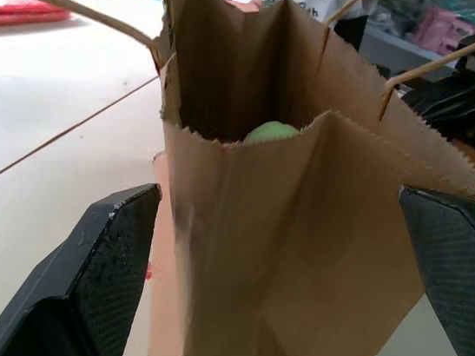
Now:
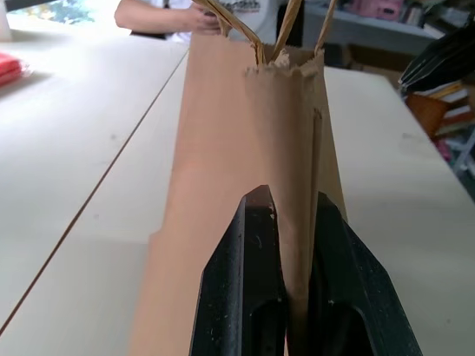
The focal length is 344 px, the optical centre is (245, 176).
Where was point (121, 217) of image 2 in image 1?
[100, 143]
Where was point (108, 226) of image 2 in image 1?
[85, 146]
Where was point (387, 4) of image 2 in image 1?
[451, 41]
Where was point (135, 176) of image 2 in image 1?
[129, 117]
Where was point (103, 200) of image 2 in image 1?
[91, 126]
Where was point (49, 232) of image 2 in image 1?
[32, 136]
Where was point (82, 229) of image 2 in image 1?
[61, 142]
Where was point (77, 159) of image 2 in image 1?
[85, 91]
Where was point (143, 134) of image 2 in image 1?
[154, 88]
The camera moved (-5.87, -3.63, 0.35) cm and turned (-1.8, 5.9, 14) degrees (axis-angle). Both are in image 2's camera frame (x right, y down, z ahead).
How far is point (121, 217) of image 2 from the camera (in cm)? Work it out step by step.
In image 1: (100, 143)
Lens distortion: small
Corrected for the turn = (100, 143) rotated by (1.8, -5.9, -14) degrees = (51, 173)
Parallax in x = 51 - 121 = -70 px
Pixels from centre = 51 - 245 = -194 px
Depth = (focal length * move right - pixels from centre * move ahead) / parallax = (344 * (-5.87) - (-194) * 0.35) / (-70) = (-2019.28 - (-67.9)) / (-70) = -1951.38 / (-70) = 27.9 cm
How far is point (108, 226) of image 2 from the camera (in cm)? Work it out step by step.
In image 1: (85, 146)
Lens distortion: small
Corrected for the turn = (85, 146) rotated by (1.8, -5.9, -14) degrees = (36, 180)
Parallax in x = 36 - 108 = -72 px
Pixels from centre = 36 - 245 = -209 px
Depth = (focal length * move right - pixels from centre * move ahead) / parallax = (344 * (-5.87) - (-209) * 0.35) / (-72) = (-2019.28 - (-73.15)) / (-72) = -1946.13 / (-72) = 27.0 cm
